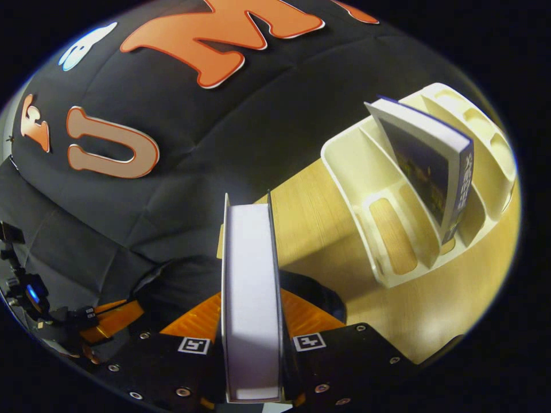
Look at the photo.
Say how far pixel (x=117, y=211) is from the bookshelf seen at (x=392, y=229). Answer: 840 millimetres
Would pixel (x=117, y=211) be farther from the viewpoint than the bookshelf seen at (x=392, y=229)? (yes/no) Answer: yes
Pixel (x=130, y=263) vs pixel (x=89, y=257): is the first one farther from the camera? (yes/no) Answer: yes
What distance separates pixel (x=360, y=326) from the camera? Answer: 70 millimetres
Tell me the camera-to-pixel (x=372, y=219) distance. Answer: 355 millimetres
